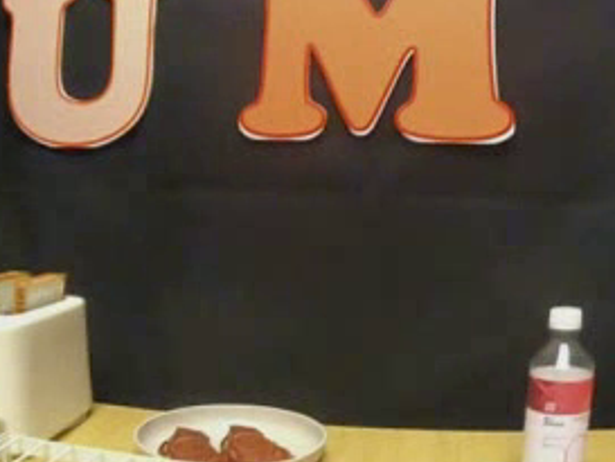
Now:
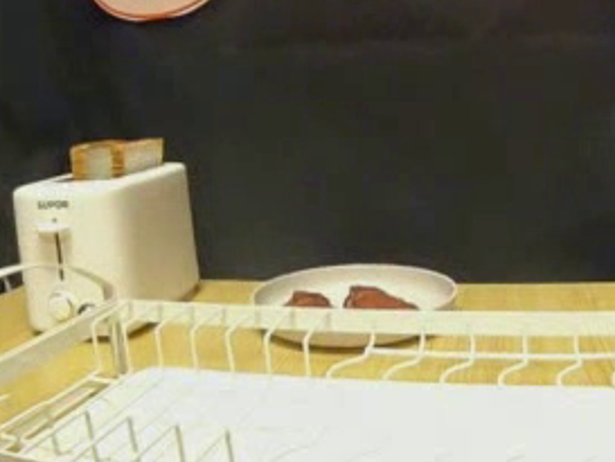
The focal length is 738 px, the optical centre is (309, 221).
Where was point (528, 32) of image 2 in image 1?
[418, 192]
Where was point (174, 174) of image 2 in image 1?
[73, 309]
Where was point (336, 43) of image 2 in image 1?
[238, 189]
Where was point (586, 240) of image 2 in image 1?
[456, 391]
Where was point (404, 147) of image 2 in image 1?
[289, 291]
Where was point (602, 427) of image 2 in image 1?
out of view
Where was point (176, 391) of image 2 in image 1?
out of view
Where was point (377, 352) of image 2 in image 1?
out of view
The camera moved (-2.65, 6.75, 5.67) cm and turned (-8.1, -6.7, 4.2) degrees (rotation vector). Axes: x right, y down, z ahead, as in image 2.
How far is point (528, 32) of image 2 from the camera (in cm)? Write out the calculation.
Same point in image 1: (418, 192)
Lens distortion: too large to triangulate
Depth by eye ~ 78.9 cm
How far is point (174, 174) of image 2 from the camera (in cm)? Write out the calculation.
Same point in image 1: (73, 309)
Lens distortion: too large to triangulate
Depth by eye ~ 75.3 cm
